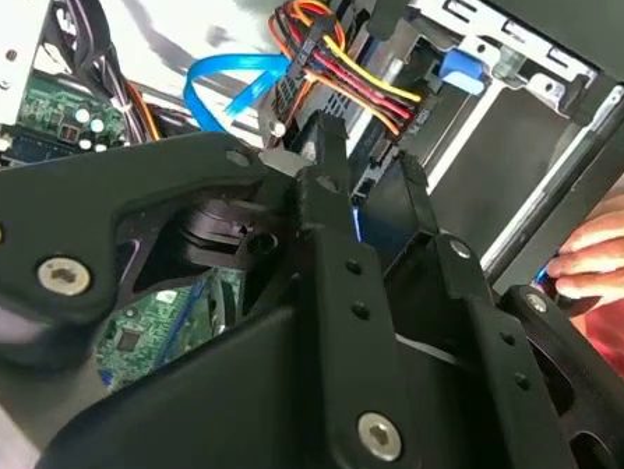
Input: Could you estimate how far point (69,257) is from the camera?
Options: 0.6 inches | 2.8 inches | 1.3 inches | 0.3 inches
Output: 2.8 inches
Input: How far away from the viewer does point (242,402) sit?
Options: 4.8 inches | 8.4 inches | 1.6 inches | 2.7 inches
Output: 2.7 inches
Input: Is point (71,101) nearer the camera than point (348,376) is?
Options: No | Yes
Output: No
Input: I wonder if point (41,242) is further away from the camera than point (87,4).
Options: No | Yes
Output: No
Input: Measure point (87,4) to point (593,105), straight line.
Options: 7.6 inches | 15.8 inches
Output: 7.6 inches
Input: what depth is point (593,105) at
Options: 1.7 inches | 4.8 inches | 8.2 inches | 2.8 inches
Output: 8.2 inches
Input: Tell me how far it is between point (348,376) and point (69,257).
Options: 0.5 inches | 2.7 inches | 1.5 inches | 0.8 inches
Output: 1.5 inches
